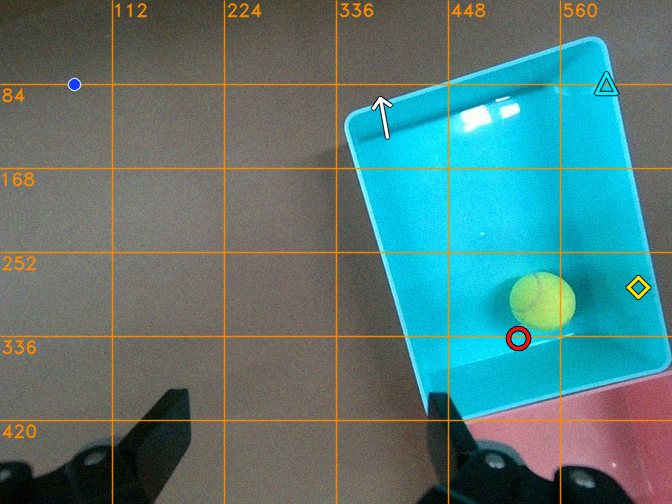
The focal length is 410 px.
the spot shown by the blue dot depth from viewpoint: 482mm.
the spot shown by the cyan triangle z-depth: 359mm.
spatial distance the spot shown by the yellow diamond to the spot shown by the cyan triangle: 198mm.
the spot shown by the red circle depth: 491mm.
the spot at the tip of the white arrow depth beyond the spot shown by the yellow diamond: 71mm.
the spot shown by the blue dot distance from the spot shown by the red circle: 616mm.
